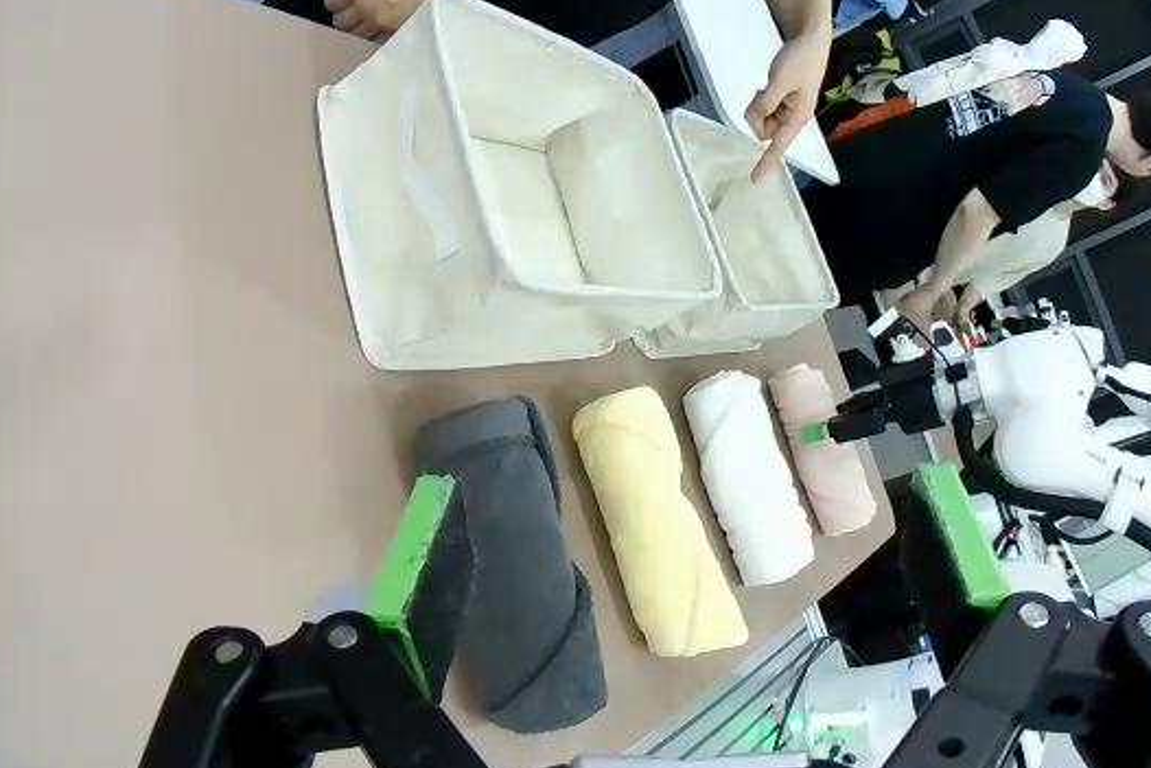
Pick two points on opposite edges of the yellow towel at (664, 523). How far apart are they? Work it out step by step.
True span ≈ 7.0 cm
Endpoints: (612, 543), (696, 512)
Span in the image = √((696 − 612)² + (543 − 512)²) = 90 px
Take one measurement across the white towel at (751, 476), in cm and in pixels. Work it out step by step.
True span ≈ 8.1 cm
Endpoints: (707, 492), (785, 465)
Span in the image = √((785 − 707)² + (492 − 465)²) = 83 px
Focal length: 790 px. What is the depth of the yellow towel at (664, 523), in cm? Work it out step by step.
Depth = focal length × true span / span in the image = 790 × 7.0 / 90 = 61.4 cm
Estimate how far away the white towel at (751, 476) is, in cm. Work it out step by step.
Depth = focal length × true span / span in the image = 790 × 8.1 / 83 = 77.1 cm
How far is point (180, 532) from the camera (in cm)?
32.9
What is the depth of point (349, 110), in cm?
52.3
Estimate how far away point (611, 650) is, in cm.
55.3
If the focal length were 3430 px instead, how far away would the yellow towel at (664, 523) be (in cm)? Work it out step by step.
Depth = focal length × true span / span in the image = 3430 × 7.0 / 90 = 266.8 cm
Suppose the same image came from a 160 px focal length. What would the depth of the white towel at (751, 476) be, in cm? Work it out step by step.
Depth = focal length × true span / span in the image = 160 × 8.1 / 83 = 15.6 cm
